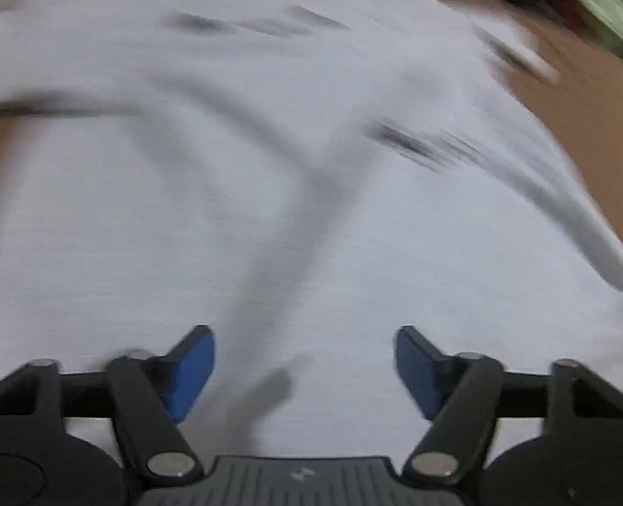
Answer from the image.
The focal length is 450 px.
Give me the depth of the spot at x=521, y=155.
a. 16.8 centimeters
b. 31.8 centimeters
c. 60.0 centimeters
b
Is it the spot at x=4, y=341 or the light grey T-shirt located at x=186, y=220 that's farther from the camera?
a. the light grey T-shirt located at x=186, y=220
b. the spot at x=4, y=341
a
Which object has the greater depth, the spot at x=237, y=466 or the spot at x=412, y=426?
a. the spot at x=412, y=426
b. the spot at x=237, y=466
a
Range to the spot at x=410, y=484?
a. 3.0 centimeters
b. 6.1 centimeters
b
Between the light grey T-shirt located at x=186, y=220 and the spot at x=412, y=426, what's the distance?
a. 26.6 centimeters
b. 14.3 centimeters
b
